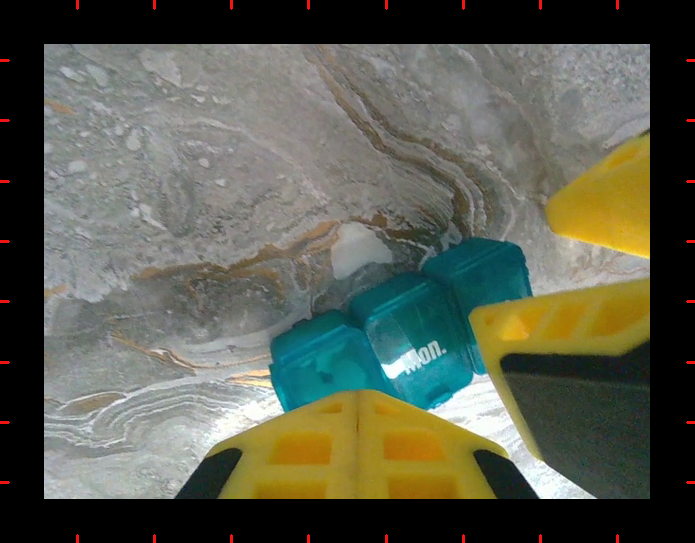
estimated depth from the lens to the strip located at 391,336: 0.111 meters.
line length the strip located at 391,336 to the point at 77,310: 0.090 meters.
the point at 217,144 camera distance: 0.106 meters.
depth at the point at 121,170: 0.101 meters.
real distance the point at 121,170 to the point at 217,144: 0.027 meters.
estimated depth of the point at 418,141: 0.124 meters.
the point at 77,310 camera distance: 0.105 meters.
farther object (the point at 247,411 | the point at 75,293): The point at 247,411.
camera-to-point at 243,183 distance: 0.111 meters.
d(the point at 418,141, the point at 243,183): 0.059 meters.
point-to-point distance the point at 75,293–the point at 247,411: 0.063 meters.
